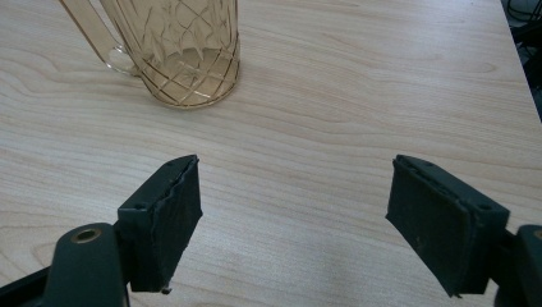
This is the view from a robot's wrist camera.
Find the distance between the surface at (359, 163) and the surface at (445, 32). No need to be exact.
0.17 m.
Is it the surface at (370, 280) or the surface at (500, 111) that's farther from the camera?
The surface at (500, 111).
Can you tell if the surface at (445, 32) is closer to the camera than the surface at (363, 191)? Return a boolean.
False
